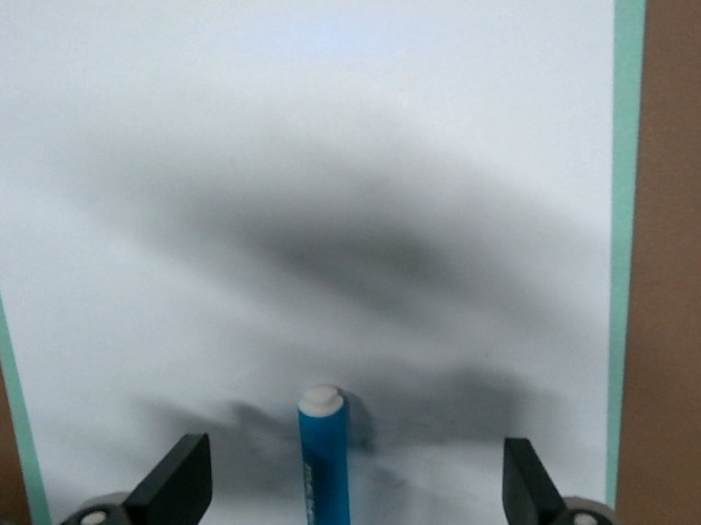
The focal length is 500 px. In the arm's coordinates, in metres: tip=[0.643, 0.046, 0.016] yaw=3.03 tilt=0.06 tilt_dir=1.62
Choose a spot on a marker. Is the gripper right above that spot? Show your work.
Marker: at (324, 478)
Spot straight below the gripper: (363, 423)
Offset right in the picture ≈ -0.013 m
Offset up in the picture ≈ -0.015 m
Picture right, in the arm's axes = (cos(yaw), sin(yaw)) = (cos(3.03), sin(3.03)) = (-0.994, 0.111)
Picture up, in the arm's axes = (-sin(yaw), cos(yaw)) = (-0.111, -0.994)
Move = offset right * picture right + offset up * picture up = -0.013 * (-0.994, 0.111) + (-0.015) * (-0.111, -0.994) = (0.015, 0.013) m
Target = tip + move = (0.643, 0.046) + (0.015, 0.013) = (0.658, 0.059) m
Distance to move = sqrt(0.015^2 + 0.013^2) = 0.01985 m
Lined up (within 0.02 m)? 0.01985 < 0.02, so yes
